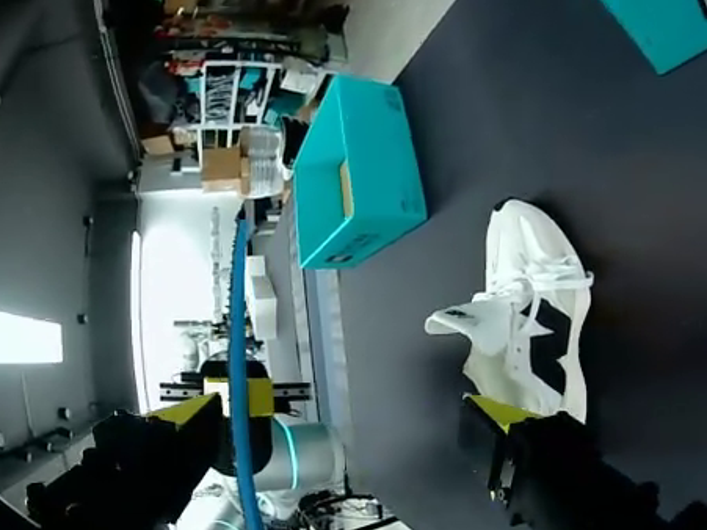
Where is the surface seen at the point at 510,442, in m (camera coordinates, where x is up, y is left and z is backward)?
(-0.047, -0.042, -0.071)

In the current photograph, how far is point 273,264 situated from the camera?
2.112m

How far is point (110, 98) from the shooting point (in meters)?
2.877

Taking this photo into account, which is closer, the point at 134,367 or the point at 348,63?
the point at 348,63

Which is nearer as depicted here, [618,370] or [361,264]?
[618,370]

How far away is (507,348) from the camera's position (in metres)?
0.265

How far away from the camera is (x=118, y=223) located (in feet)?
13.265

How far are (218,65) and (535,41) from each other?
3.271m

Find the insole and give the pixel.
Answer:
(242, 364)

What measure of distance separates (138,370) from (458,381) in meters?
4.772

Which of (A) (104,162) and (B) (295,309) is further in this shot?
(A) (104,162)

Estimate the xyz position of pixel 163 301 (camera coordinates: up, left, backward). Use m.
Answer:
(-0.503, 2.701, -4.124)

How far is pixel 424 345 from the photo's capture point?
571 millimetres

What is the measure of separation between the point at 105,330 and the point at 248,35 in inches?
166.35

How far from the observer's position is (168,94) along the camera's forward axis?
263.1 centimetres

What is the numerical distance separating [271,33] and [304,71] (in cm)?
54.8

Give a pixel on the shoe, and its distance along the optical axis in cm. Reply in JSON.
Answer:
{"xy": [529, 309], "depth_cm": 28.3}

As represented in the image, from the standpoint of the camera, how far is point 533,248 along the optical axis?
29.4cm

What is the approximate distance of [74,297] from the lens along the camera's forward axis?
3.297 metres
